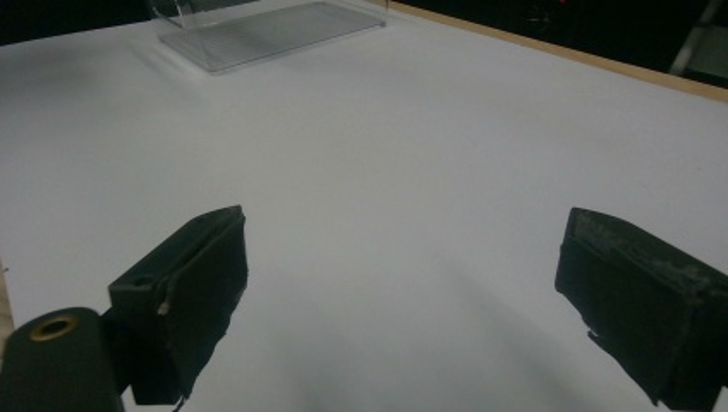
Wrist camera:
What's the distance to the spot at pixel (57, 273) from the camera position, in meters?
0.194 meters

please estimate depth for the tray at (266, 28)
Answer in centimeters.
48.0 centimeters

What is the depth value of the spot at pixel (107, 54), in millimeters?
420 millimeters

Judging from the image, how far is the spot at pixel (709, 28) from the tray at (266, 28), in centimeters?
132.2 centimeters

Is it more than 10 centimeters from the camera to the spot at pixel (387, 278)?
Yes

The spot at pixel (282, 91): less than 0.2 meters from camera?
No

